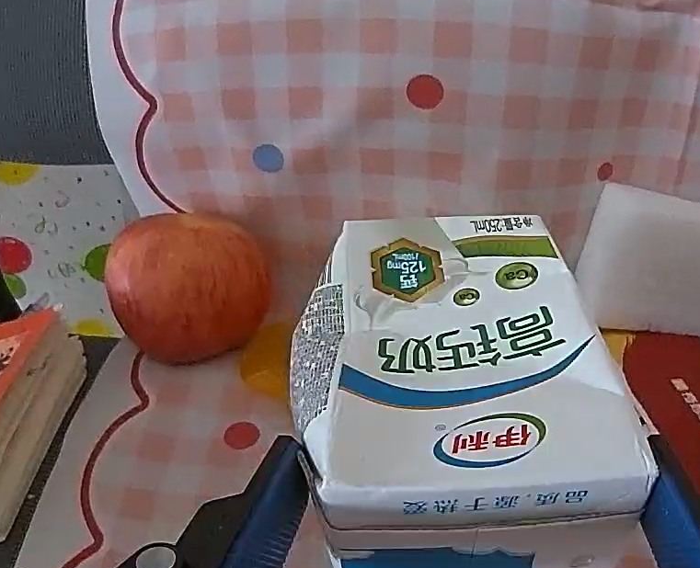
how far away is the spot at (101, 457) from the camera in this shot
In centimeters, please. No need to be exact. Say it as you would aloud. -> Twenty-one centimetres.
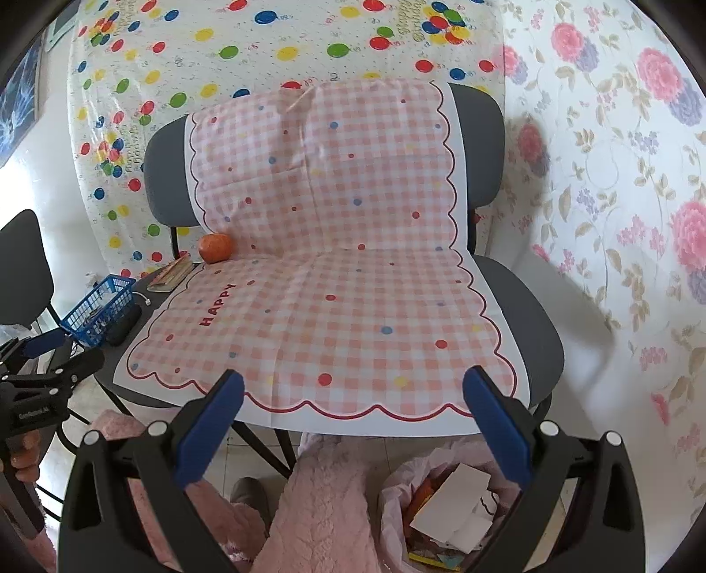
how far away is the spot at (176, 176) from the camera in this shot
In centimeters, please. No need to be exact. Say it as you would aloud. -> Forty-nine centimetres.
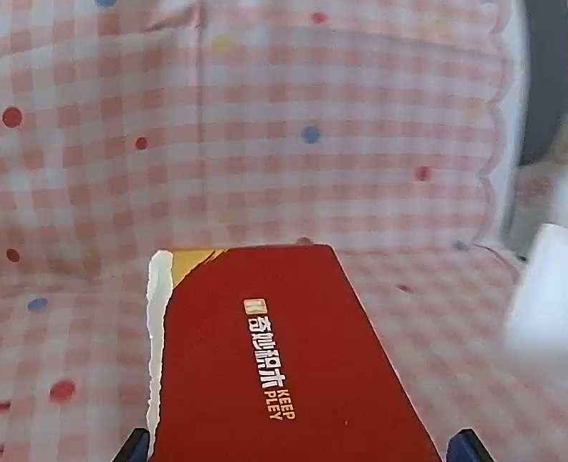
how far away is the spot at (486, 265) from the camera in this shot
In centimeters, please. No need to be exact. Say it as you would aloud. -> Thirty-nine centimetres.
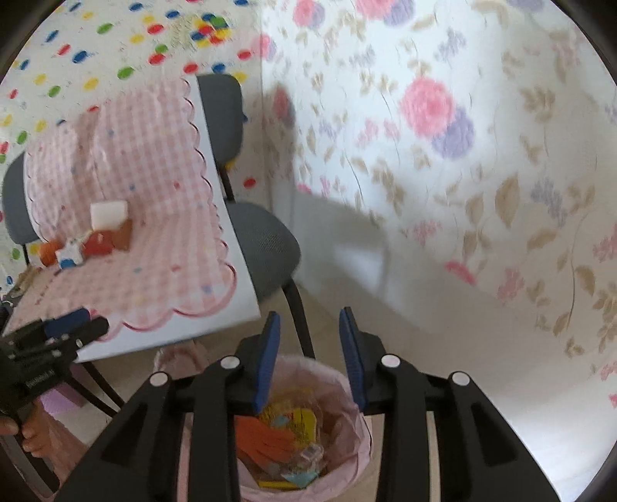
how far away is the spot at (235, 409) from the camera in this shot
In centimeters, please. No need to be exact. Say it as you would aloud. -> Six centimetres.
